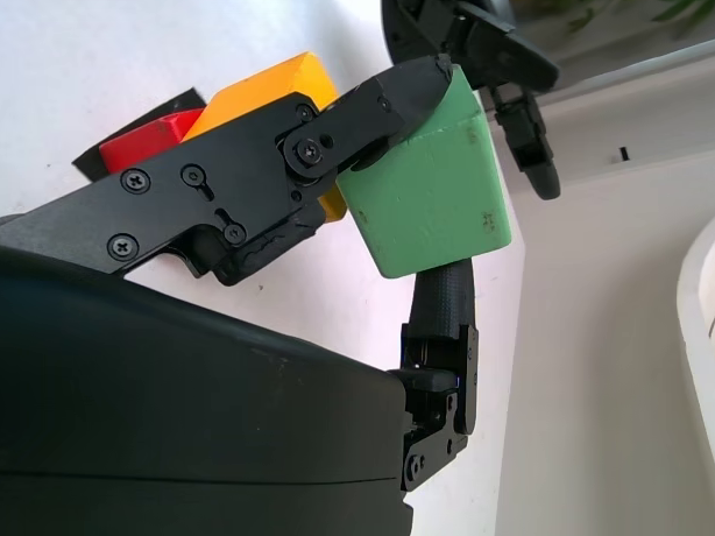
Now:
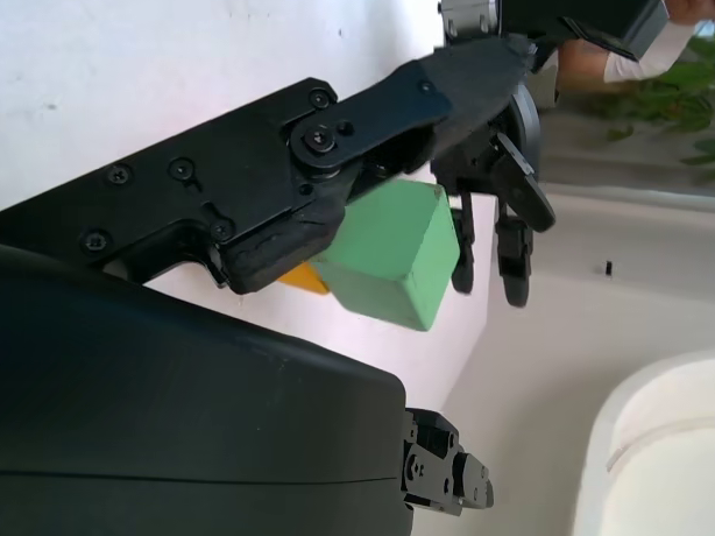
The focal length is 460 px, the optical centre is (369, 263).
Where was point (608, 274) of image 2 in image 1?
[625, 159]
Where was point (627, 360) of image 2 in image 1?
[681, 232]
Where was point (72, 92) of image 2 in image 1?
out of view
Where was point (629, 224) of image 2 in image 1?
[626, 103]
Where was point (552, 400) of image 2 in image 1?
[622, 300]
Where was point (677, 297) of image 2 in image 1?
[706, 151]
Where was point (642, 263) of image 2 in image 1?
[656, 135]
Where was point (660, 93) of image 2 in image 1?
out of view
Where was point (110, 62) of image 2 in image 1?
out of view
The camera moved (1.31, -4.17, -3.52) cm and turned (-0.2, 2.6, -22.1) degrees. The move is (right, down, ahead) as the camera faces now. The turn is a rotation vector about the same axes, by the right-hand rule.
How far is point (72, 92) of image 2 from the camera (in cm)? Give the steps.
Match in image 1: out of view, so can't triangulate
Depth ≈ 18.6 cm
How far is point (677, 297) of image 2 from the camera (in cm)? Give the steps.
Match in image 1: (706, 151)
Lens distortion: small
With the camera's turn undone = (706, 151) rotated by (0.2, -2.6, 22.1) degrees = (692, 280)
Disparity in y = 280 - 297 = -17 px
Pixels from centre = 280 - 263 = 17 px
Depth = (focal length * move down - pixels from centre * move ahead) / disparity = (460 * (-4.17) - 17 * (-3.52)) / (-17) = (-1918.2 - (-59.84)) / (-17) = -1858.36 / (-17) = 109.3 cm
